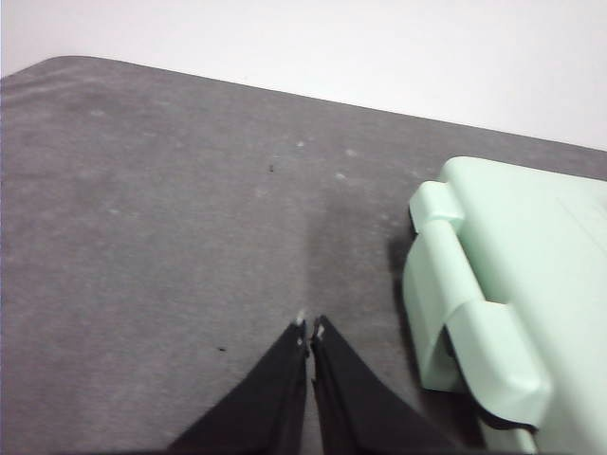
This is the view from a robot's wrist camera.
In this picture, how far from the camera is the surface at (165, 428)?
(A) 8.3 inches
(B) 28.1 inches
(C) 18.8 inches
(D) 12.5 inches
(A) 8.3 inches
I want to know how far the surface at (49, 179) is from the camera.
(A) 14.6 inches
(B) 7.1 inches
(A) 14.6 inches
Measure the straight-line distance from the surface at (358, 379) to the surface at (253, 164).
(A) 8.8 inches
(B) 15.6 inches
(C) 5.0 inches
(B) 15.6 inches
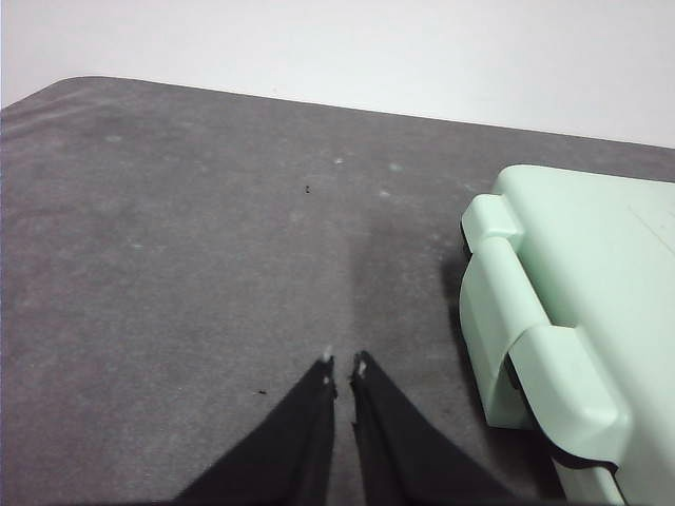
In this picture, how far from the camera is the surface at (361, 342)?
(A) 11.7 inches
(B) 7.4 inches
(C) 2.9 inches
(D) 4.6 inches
(A) 11.7 inches
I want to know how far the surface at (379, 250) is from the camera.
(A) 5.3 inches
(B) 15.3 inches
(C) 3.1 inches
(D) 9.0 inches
(B) 15.3 inches
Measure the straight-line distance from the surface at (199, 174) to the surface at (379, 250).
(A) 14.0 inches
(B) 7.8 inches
(B) 7.8 inches
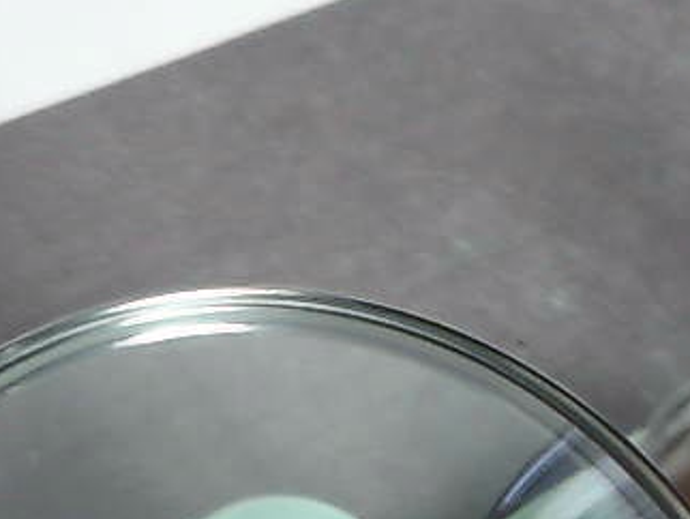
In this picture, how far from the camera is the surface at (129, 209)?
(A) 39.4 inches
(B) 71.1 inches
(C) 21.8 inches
(C) 21.8 inches
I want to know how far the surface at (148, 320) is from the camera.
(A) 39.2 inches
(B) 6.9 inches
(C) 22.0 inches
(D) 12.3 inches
(B) 6.9 inches
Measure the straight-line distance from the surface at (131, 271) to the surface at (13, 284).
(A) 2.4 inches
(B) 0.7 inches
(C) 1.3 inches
(A) 2.4 inches
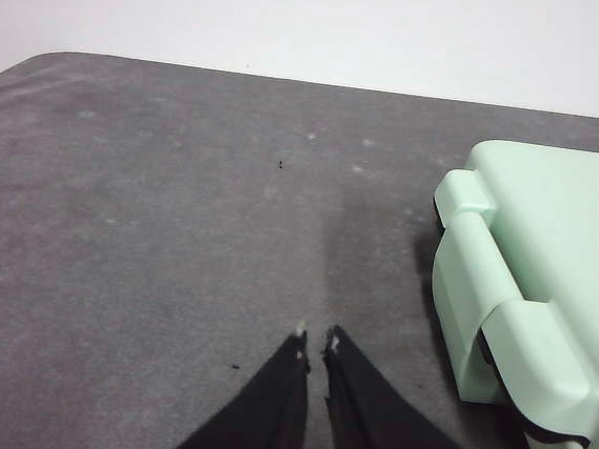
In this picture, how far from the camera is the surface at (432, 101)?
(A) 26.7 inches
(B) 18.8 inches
(A) 26.7 inches
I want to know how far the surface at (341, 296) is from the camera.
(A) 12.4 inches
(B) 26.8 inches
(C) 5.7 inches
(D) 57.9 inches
(A) 12.4 inches
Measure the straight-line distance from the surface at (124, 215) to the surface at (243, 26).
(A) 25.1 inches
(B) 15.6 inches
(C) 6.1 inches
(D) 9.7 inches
(B) 15.6 inches
